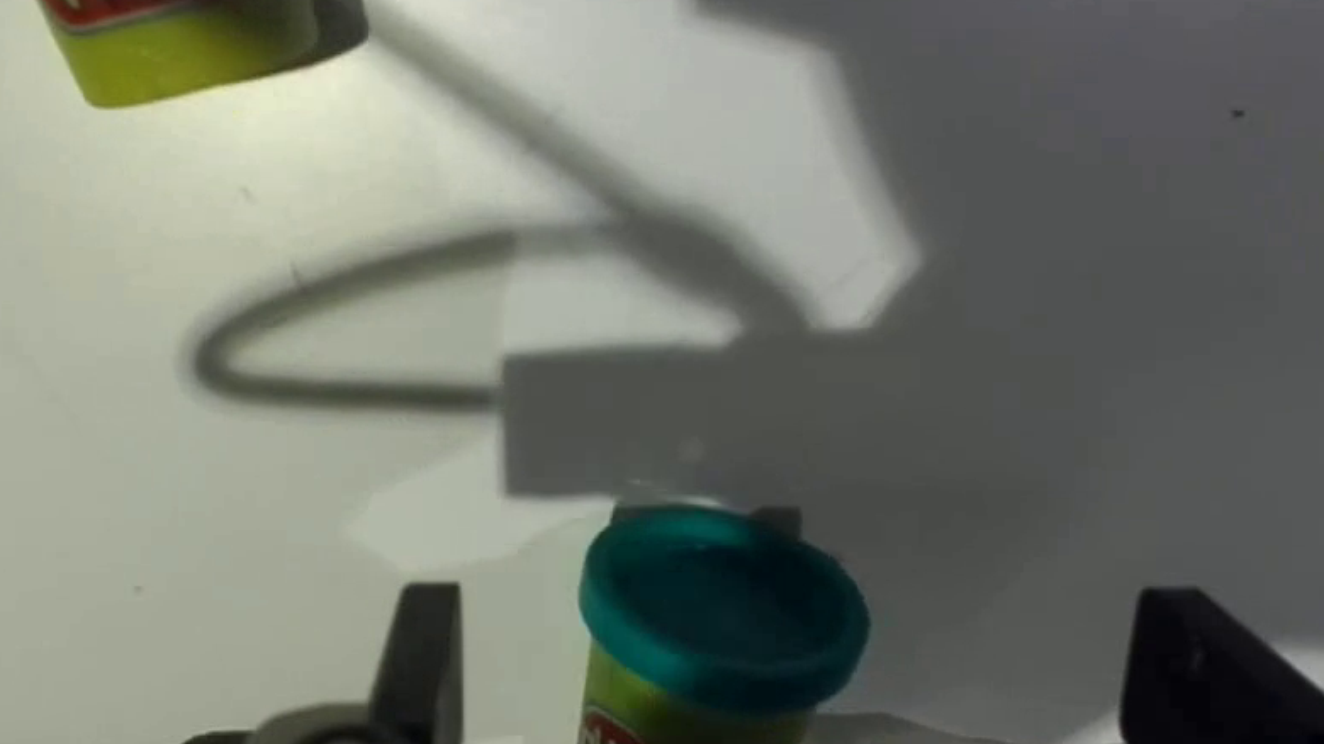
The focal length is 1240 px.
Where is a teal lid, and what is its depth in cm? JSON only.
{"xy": [718, 610], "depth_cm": 22.1}
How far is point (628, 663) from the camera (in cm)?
20.6
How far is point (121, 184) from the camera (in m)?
0.221
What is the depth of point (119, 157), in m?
0.219
